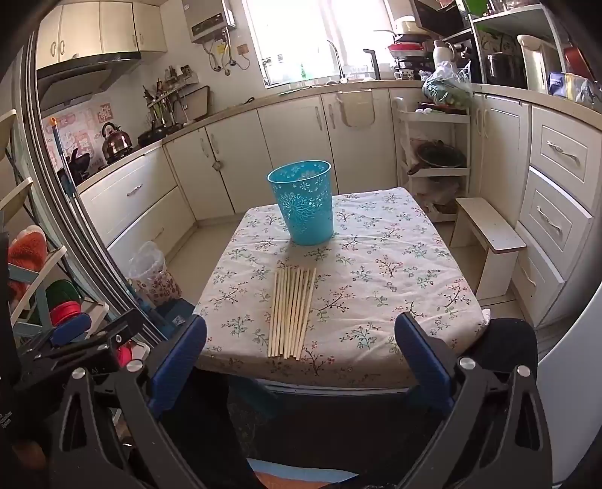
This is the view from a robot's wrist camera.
Operator: Is it the bag seen at 149,275 or the white stool that's farther from the camera?
(a) the bag (b) the white stool
Robot: a
Operator: Is the bucket seen at 301,190 more than 6.9 inches in width?
(a) Yes (b) No
Robot: b
